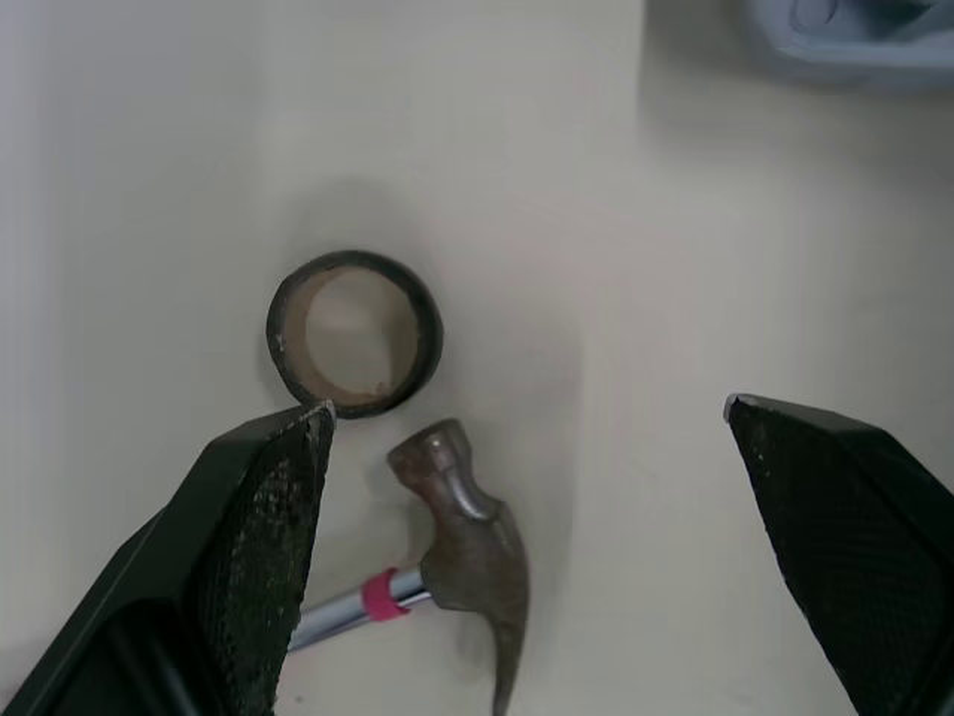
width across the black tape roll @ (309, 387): 1.6in
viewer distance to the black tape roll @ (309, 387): 5.6in
